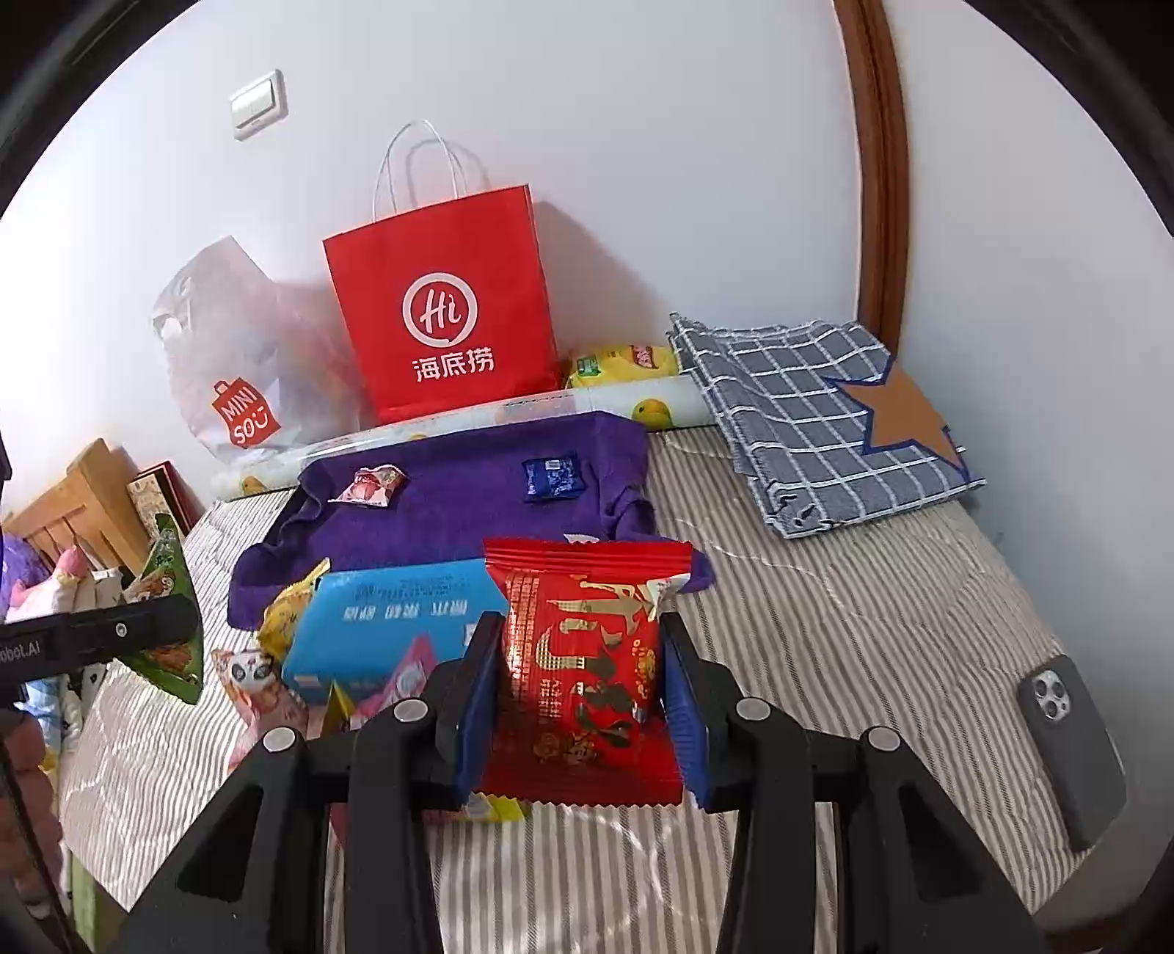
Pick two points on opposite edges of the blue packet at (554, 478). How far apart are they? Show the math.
Physical span ≈ 4.6 cm
Edge pixels: (527, 482), (579, 475)
Span in pixels = √((579 − 527)² + (482 − 475)²) = 52 px
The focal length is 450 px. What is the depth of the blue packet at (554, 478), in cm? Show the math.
Distance = focal length × physical span / span in pixels = 450 × 4.6 / 52 = 39.8 cm
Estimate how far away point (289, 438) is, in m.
0.469
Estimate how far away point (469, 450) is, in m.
0.452
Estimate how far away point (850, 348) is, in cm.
44.4
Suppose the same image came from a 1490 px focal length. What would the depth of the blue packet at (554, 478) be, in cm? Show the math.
Distance = focal length × physical span / span in pixels = 1490 × 4.6 / 52 = 131.8 cm
